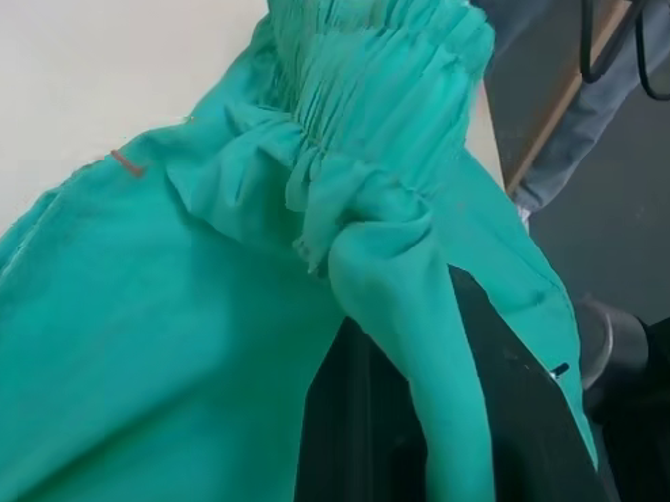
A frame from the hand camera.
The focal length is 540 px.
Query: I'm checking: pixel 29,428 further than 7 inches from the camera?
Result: no
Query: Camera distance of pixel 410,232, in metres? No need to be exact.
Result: ~0.07 metres
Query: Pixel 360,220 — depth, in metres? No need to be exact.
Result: ~0.07 metres
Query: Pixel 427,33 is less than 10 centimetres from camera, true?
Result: yes
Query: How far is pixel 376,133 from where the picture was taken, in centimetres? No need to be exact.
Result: ~7 centimetres
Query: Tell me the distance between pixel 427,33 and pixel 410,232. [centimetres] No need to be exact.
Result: ~3 centimetres
